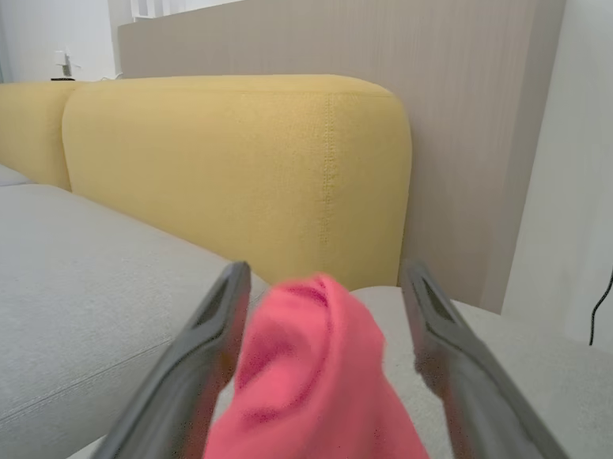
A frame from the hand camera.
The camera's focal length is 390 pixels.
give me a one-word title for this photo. grasp
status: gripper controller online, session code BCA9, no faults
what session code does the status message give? the session code is BCA9.
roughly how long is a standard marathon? about 42 kilometres
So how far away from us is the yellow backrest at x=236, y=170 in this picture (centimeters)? 74.4 centimetres
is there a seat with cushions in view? yes, there's a sofa with cushions in view.
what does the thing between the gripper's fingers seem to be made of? soft cloth or fabric
